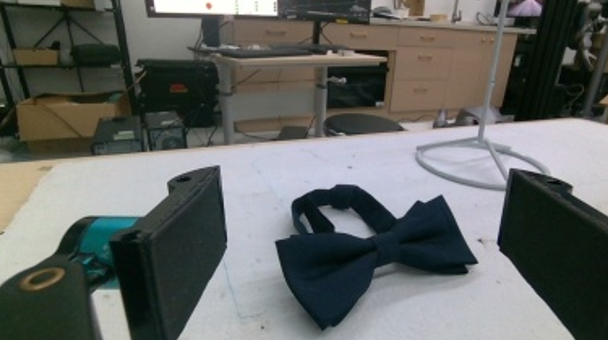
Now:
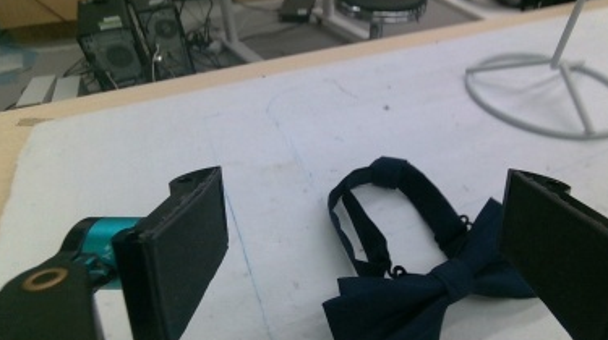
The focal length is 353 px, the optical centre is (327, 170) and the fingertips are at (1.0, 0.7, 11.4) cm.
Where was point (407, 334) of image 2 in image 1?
[343, 274]
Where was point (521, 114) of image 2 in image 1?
[459, 174]
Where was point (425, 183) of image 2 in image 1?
[371, 200]
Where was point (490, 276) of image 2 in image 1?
[414, 245]
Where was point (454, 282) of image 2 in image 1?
[383, 243]
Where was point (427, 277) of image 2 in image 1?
[362, 239]
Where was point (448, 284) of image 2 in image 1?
[378, 243]
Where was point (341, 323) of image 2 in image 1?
[289, 257]
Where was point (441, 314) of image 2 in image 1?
[373, 267]
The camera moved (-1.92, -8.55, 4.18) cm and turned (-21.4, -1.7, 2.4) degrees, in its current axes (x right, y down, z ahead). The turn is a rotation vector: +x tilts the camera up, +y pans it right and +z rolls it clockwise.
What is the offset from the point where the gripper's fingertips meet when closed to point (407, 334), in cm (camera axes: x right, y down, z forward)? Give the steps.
Match in image 1: (343, 274)
Lens distortion: small
With the camera's turn undone = (343, 274) rotated by (21.4, 1.7, -2.4) degrees = (354, 138)
Parallax in y = 138 - 334 = -196 px
Pixels from centre = 138 - 170 = -32 px
Depth = (focal length * move down - pixels from centre * move ahead) / parallax = (353 * (-8.55) - (-32) * 4.18) / (-196) = (-3018.15 - (-133.76)) / (-196) = -2884.39 / (-196) = 14.7 cm
Right of the camera = (x - centre x) * depth / focal length = (407 - 327) * 14.7 / 353 = 3.3 cm
Down from the camera = (y - centre y) * depth / focal length = (334 - 170) * 14.7 / 353 = 6.8 cm
From the fingertips = (right, down, depth) - fingertips = (3.3, 6.8, 14.7) - (1.0, 0.7, 11.4) = (2.3, 6.1, 3.3) cm
Between the fingers? no
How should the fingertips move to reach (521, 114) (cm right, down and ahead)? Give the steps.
Match in image 1: (459, 174)
Lens distortion: small
With the camera's turn undone = (459, 174) rotated by (21.4, 1.7, -2.4) degrees = (478, 29)
Parallax in y = 29 - 114 = -85 px
Pixels from centre = 29 - 170 = -141 px
Depth = (focal length * move down - pixels from centre * move ahead) / parallax = (353 * (-8.55) - (-141) * 4.18) / (-85) = (-3018.15 - (-589.38)) / (-85) = -2428.77 / (-85) = 28.6 cm
Right of the camera = (x - centre x) * depth / focal length = (521 - 327) * 28.6 / 353 = 15.7 cm
Down from the camera = (y - centre y) * depth / focal length = (114 - 170) * 28.6 / 353 = -4.5 cm
From the fingertips = (right, down, depth) - fingertips = (15.7, -4.5, 28.6) - (1.0, 0.7, 11.4) = (14.7, -5.2, 17.2) cm
Between the fingers? no
